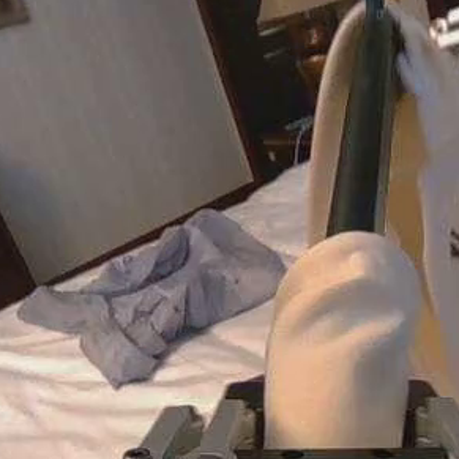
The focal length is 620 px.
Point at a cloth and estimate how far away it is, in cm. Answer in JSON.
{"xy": [205, 272], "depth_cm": 116.4}
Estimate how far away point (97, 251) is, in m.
3.590
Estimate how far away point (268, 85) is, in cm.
384.3
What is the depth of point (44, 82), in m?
3.294
